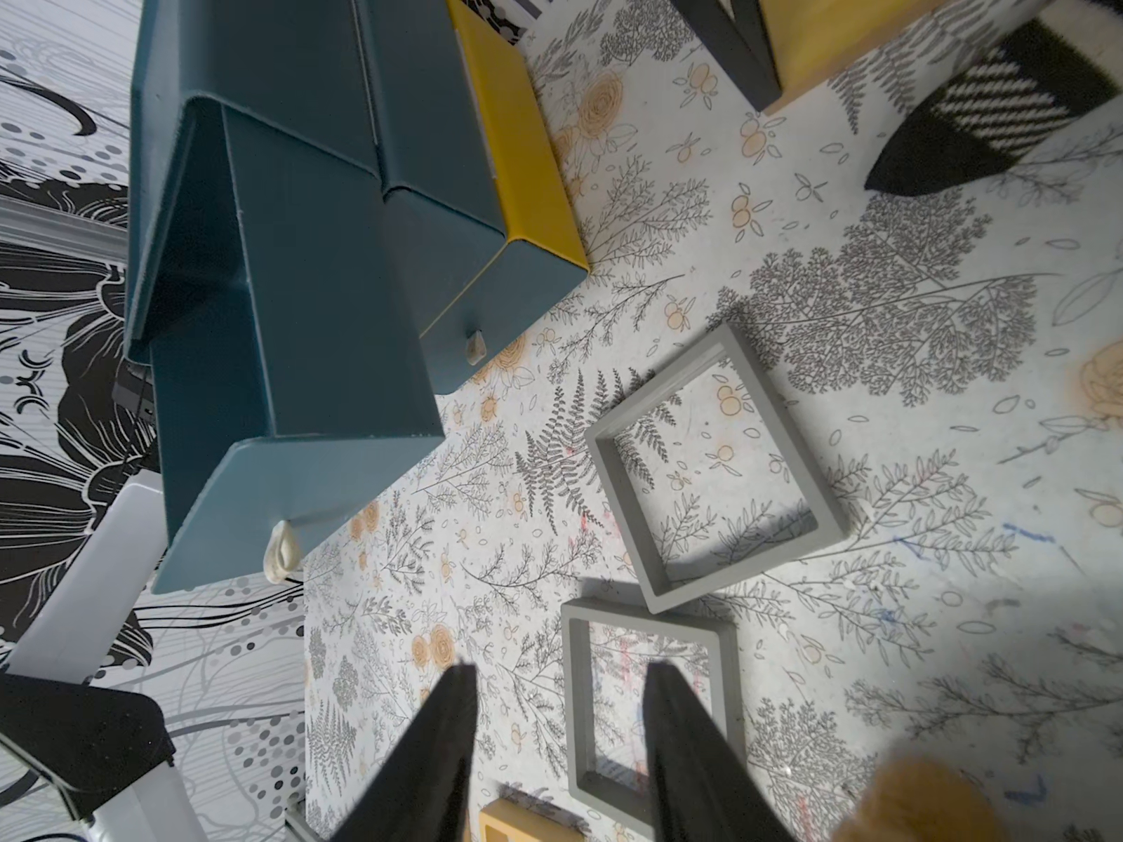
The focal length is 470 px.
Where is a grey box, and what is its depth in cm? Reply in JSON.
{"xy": [722, 343], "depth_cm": 24.0}
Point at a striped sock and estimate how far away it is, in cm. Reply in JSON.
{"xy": [1092, 45], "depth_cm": 15.1}
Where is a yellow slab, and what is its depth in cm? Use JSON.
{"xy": [820, 33], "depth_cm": 22.3}
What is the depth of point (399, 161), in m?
0.225
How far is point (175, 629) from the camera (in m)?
0.621
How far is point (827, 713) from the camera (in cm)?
21.7
